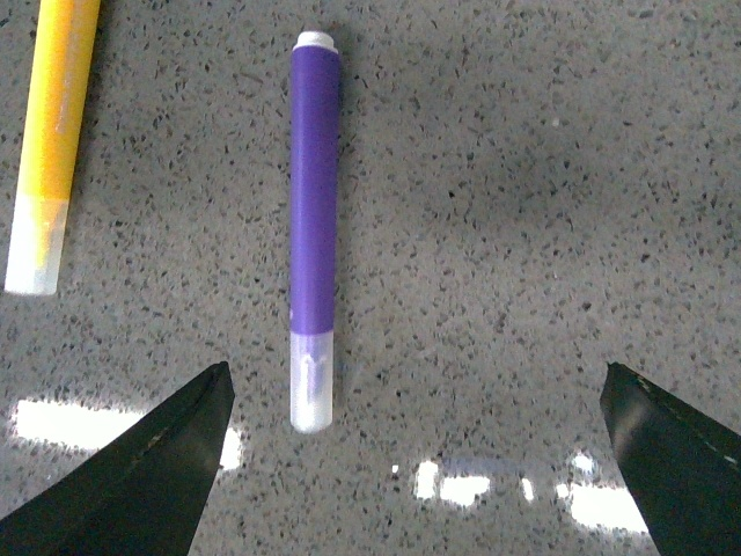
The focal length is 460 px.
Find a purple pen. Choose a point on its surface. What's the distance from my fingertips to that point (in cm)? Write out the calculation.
Where the fingertips would meet: at (410, 382), depth ≈ 10.2 cm
Purple pen: at (315, 58), depth ≈ 14.4 cm
Forward = object depth − fingertip depth = 14.4 − 10.2 = 4.2 cm
Right of the fingertips ≈ -2.6 cm
Down from the fingertips ≈ -9.3 cm
Distance = √(forward² + right² + down²) = √(4.2² + (-2.6)² + (-9.3)²) = 10.5 cm
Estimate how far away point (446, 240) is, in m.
0.16
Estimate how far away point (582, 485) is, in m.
0.17
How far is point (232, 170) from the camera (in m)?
0.16
